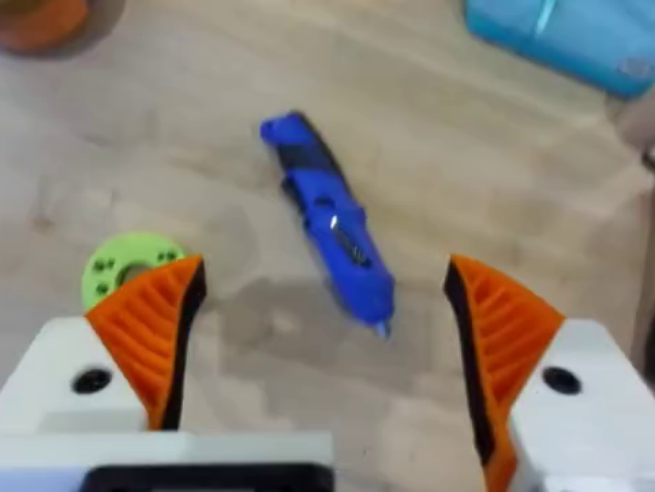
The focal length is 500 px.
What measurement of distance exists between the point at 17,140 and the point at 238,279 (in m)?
0.222

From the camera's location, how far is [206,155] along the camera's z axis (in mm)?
447

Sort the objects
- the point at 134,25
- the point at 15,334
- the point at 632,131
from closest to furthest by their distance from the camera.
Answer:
the point at 15,334
the point at 134,25
the point at 632,131

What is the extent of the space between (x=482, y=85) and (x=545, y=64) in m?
0.078

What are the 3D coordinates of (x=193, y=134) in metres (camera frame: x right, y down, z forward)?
(-0.122, -0.101, 0.447)

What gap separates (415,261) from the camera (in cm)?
47.3

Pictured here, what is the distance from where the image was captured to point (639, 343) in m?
0.508

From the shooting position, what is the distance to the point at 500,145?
50.5cm

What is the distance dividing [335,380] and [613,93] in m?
0.421

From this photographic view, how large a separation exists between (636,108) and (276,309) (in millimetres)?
412

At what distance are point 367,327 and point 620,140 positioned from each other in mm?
338

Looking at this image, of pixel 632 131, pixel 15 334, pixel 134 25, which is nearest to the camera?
pixel 15 334

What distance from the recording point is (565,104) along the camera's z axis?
52.7cm

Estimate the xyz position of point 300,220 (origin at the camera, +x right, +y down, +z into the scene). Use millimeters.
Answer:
(-25, -23, 456)

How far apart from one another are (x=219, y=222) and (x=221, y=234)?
0.037 ft

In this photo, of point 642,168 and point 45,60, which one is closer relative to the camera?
point 45,60

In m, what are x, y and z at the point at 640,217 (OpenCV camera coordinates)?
(0.325, -0.029, 0.526)

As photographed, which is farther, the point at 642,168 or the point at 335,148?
the point at 642,168

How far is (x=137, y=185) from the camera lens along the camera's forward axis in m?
0.432

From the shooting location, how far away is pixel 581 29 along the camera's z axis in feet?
1.549

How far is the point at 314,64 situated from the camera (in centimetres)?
47.8

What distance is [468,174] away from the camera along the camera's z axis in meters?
0.494

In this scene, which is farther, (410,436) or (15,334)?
(410,436)
